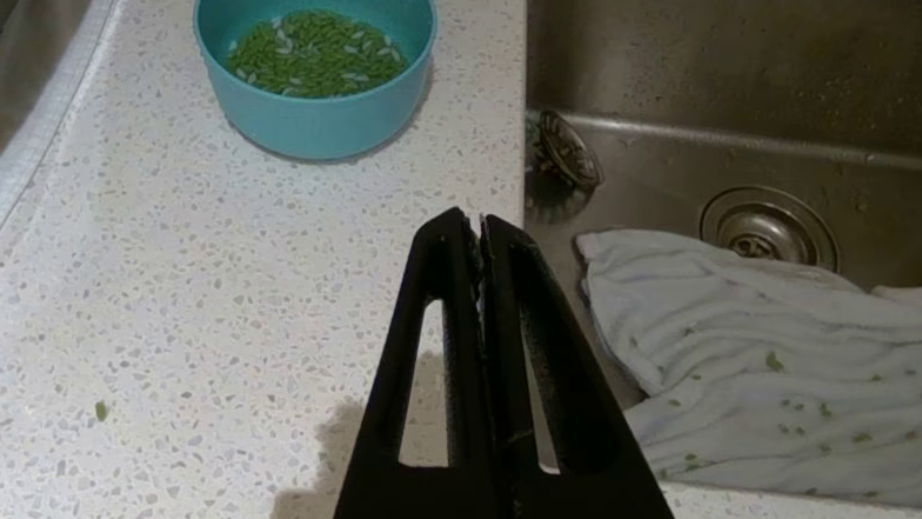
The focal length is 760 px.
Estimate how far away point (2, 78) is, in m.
0.355
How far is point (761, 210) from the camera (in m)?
0.604
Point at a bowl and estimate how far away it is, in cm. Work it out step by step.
Position in the image: (314, 41)
Endpoints: (200, 47), (431, 47)
Span in the image = 431 - 200 = 231 px
Real span ≈ 10.6 cm
Distance from the camera = focal length × real span / span in the image = 760 × 10.6 / 231 = 34.9 cm
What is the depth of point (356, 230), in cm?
33.4
